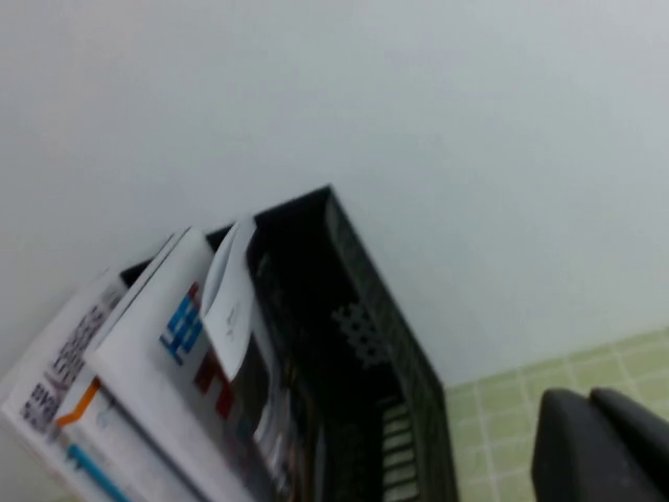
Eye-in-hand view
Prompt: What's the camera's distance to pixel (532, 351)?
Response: around 64.3 centimetres

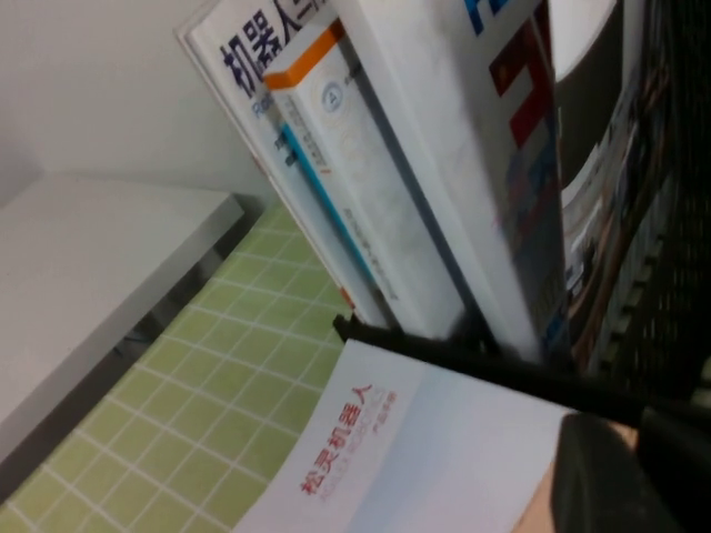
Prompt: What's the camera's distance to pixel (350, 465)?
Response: around 34.8 centimetres

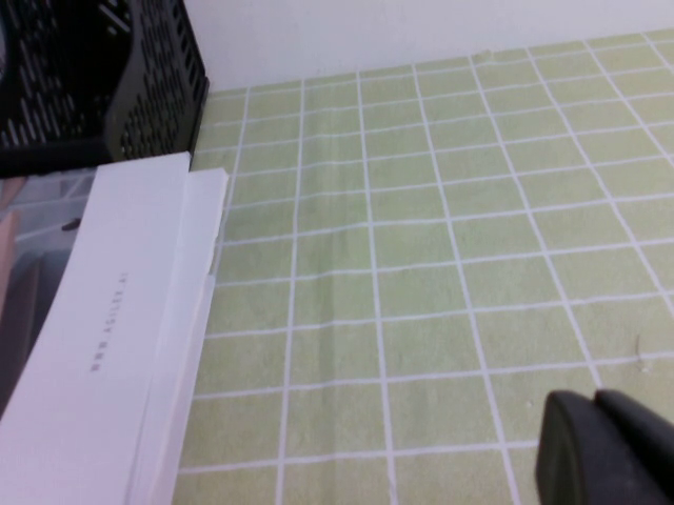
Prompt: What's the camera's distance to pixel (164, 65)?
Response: around 42.0 centimetres

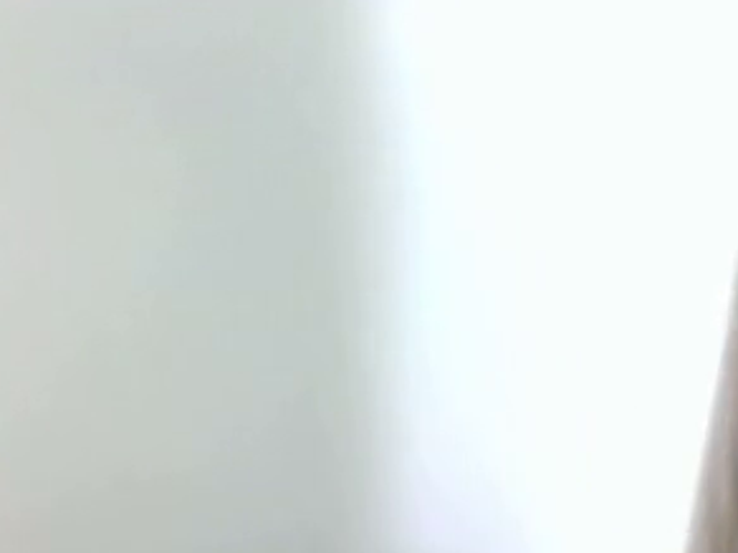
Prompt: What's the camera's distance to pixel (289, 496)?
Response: around 50.8 centimetres

